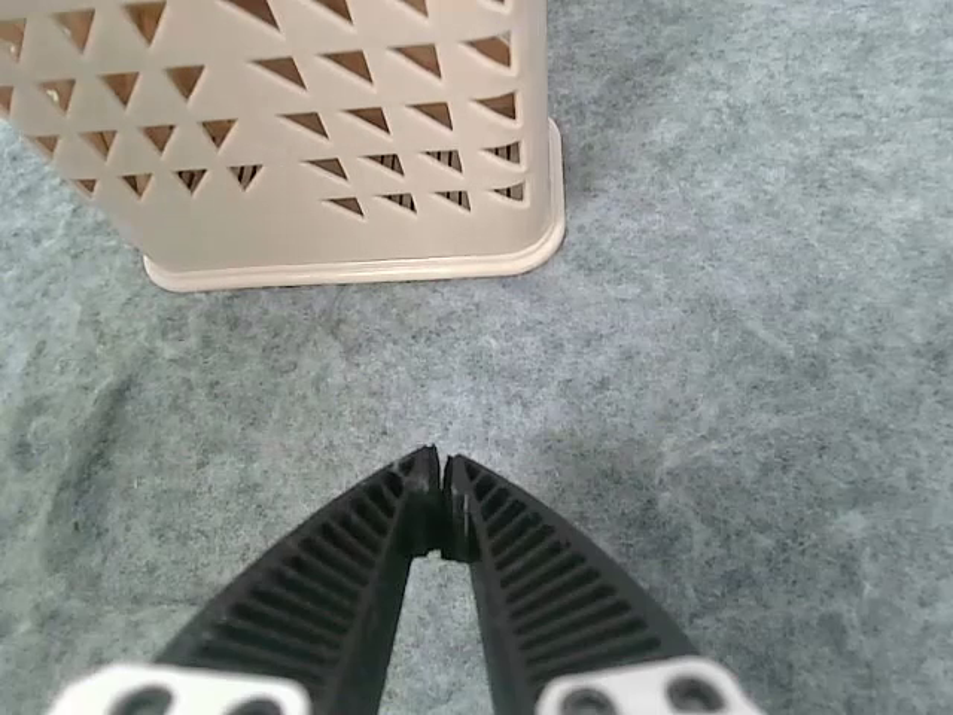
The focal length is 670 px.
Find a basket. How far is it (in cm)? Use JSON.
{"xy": [298, 149], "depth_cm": 16.9}
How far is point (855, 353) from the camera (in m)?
0.182
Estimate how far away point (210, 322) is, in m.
0.213
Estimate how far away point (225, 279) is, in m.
0.216
